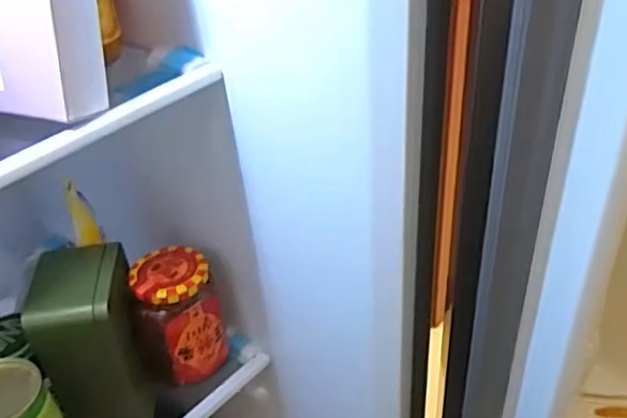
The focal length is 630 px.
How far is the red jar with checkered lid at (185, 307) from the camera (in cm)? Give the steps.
Endpoints: (161, 248), (199, 383)
Actual span ~ 12.1 cm
Span in pixels = sqrt((199 - 161)**2 + (383 - 248)**2) = 140 px
Distance from the camera = focal length * actual span / span in pixels = 630 * 12.1 / 140 = 54.5 cm
